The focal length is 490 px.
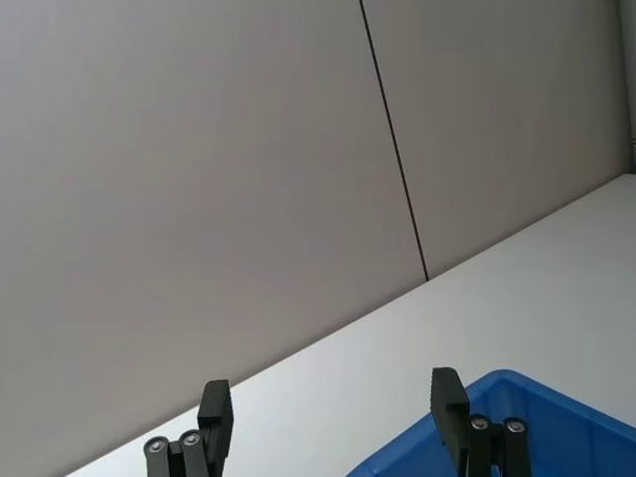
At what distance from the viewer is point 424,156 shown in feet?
2.02

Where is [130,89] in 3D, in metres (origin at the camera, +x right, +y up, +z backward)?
(-0.173, 0.138, -0.445)

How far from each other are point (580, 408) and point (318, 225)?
327 mm

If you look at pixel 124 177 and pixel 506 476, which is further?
pixel 124 177

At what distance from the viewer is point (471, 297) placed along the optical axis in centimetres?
58.2

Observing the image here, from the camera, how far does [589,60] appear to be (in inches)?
27.94

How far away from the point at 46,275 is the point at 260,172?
0.23m

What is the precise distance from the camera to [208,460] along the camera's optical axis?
141 millimetres

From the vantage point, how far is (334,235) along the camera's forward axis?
1.884 ft

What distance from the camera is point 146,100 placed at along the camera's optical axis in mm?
453

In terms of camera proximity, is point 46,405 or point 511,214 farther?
point 511,214

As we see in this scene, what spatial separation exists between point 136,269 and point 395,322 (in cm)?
29.1

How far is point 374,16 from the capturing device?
0.55 meters

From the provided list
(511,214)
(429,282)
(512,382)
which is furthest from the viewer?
(511,214)

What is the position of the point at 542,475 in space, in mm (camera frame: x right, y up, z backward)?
(152, -160, -339)

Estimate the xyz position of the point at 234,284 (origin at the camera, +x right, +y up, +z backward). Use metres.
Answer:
(-0.089, -0.048, -0.524)

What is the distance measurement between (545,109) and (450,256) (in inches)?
9.89

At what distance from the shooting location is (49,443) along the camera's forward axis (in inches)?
18.09

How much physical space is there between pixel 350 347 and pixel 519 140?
0.38 m

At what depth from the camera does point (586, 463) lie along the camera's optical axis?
30.8 centimetres

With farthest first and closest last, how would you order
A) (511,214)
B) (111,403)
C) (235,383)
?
(511,214)
(235,383)
(111,403)

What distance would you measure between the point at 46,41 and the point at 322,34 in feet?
0.89

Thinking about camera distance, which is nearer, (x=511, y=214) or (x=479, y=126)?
(x=479, y=126)
